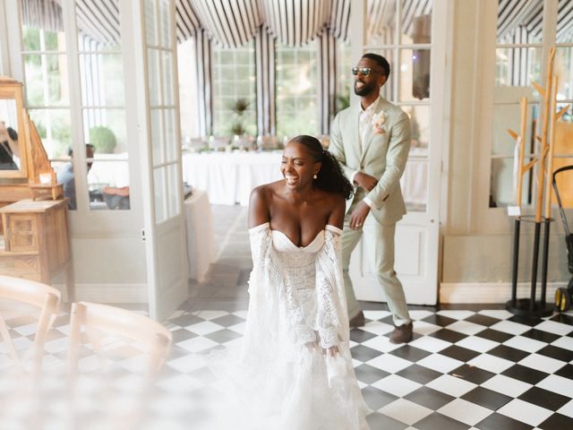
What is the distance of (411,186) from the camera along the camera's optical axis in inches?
196

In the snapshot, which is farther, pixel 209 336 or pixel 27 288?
pixel 209 336

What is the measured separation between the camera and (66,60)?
186 inches

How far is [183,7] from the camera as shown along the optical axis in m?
11.8

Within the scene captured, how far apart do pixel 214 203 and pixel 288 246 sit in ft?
23.6

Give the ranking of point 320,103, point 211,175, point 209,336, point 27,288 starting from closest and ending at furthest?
point 27,288 → point 209,336 → point 211,175 → point 320,103

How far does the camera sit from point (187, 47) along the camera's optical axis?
13188 millimetres

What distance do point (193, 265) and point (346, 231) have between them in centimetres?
187

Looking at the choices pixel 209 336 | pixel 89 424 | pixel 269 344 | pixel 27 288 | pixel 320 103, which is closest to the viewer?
pixel 89 424

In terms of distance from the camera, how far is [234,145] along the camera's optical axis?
35.6ft

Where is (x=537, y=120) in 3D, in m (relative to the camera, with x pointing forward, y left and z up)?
(4.86, -1.92, 0.72)

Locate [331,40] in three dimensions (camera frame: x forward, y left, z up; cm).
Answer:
(1293, -92, 355)

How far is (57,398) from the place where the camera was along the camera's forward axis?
1.97 meters

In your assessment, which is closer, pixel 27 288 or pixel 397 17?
pixel 27 288

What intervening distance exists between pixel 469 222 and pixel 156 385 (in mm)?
3477

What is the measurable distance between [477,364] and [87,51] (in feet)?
11.5

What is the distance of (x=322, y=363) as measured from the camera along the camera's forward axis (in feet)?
8.89

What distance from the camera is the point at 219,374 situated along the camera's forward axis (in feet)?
9.78

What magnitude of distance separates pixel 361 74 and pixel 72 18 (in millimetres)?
2248

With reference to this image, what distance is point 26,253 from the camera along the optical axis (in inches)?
171

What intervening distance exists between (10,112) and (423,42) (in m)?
3.07

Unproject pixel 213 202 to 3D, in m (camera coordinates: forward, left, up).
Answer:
(9.83, 1.13, 0.20)

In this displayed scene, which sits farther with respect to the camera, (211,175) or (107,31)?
(211,175)
